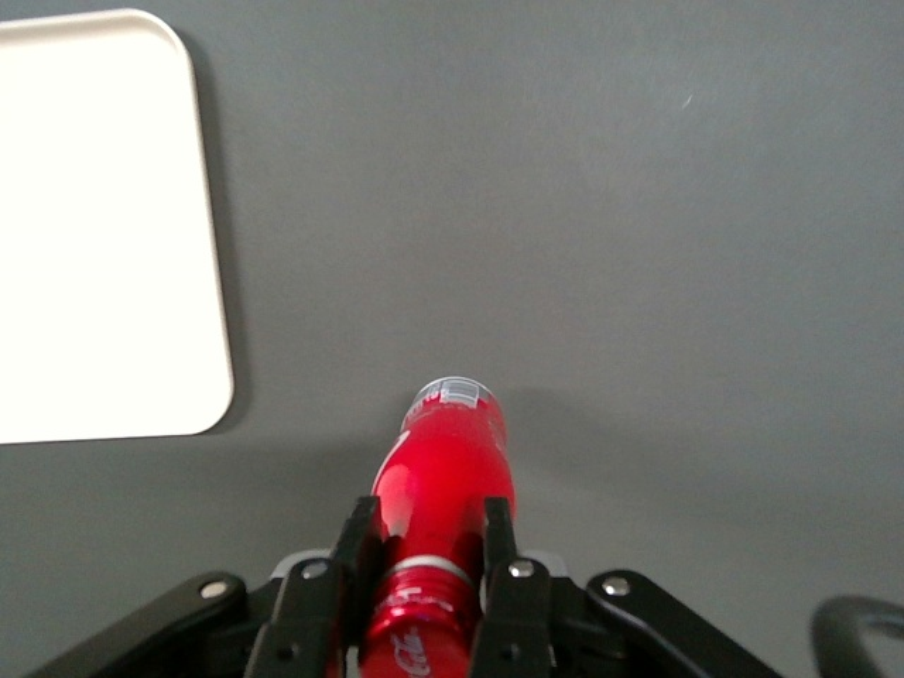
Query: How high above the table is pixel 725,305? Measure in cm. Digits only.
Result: 0
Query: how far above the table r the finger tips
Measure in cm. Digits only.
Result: 21
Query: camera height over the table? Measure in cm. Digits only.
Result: 35
